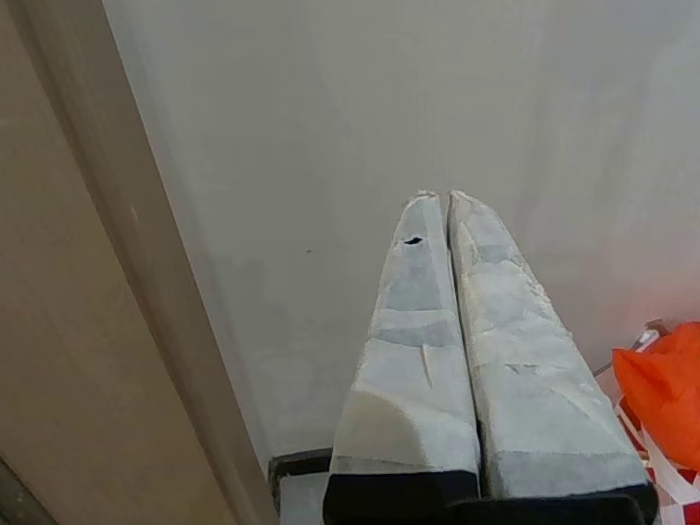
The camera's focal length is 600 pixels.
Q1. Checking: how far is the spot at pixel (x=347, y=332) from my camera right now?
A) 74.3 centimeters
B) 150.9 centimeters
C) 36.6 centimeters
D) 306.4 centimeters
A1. A

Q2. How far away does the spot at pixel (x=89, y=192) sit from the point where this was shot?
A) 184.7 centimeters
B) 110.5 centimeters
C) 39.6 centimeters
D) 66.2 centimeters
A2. C

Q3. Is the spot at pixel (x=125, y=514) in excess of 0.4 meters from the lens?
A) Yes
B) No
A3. A

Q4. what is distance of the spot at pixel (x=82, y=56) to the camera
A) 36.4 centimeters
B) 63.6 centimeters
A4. A

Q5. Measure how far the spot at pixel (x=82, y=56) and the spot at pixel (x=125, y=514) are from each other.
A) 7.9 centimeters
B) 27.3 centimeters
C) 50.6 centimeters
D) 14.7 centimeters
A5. C

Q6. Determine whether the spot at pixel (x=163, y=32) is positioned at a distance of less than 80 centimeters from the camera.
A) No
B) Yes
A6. B

